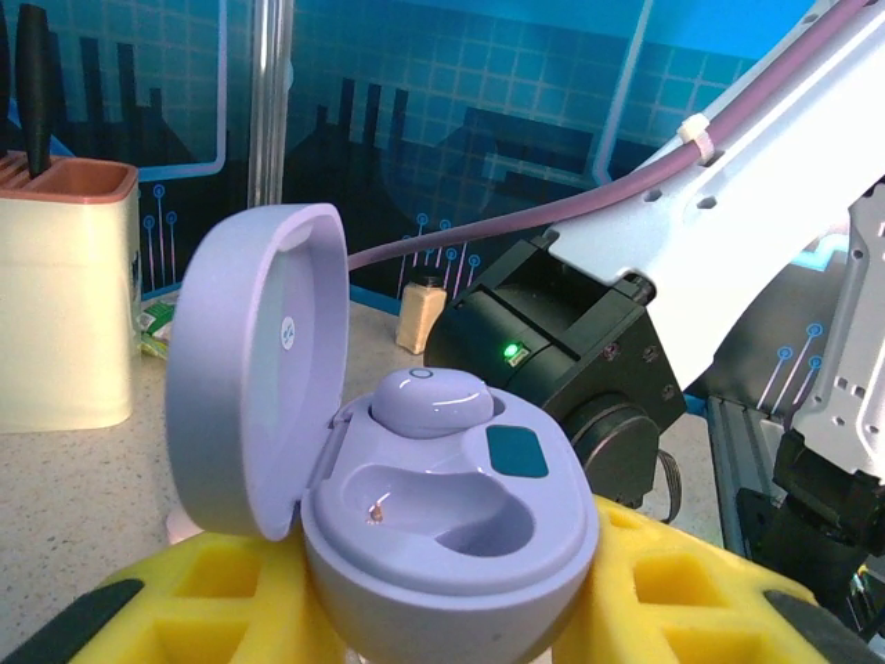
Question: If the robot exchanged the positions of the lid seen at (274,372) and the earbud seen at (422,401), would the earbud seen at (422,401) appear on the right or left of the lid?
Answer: left

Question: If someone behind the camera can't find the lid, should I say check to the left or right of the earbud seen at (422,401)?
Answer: left

